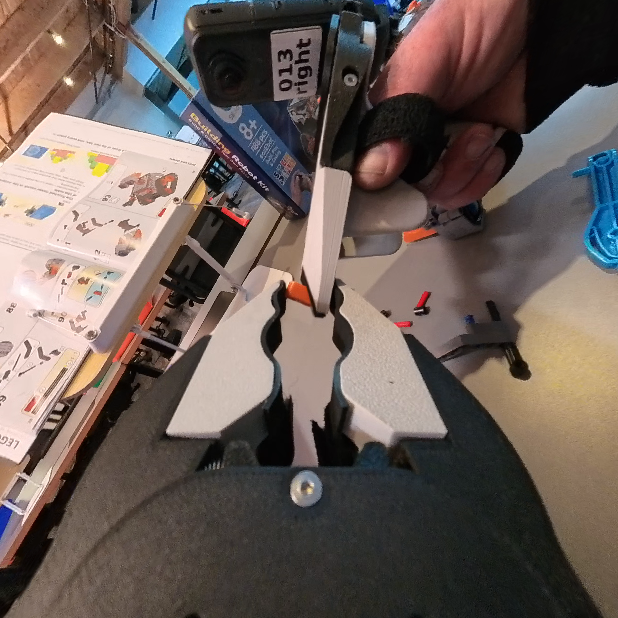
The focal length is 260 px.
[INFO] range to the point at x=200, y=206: 14.4in
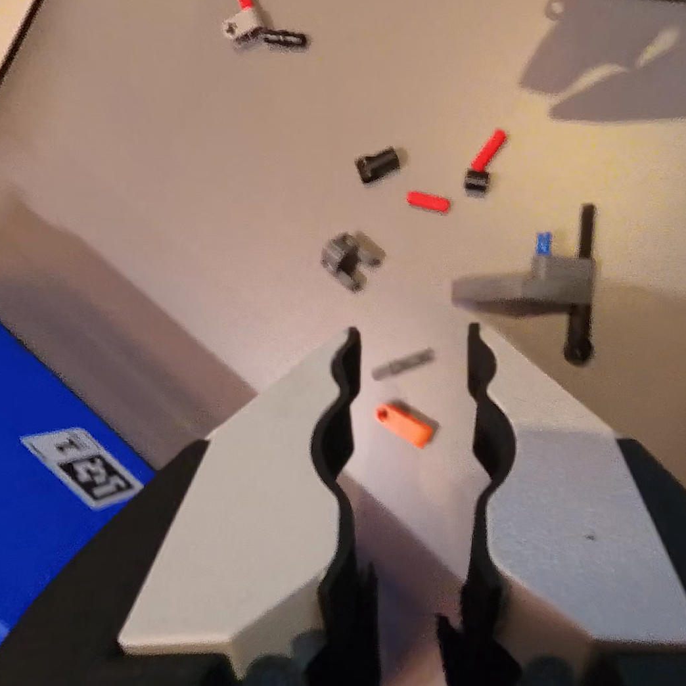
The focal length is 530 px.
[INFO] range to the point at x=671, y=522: 2.7in
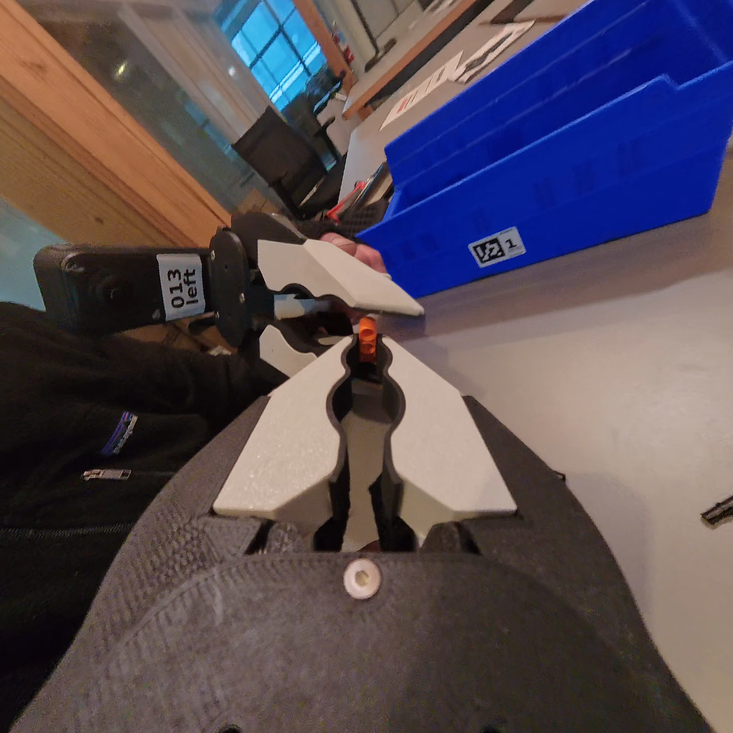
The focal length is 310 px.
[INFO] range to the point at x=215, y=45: 156.8in
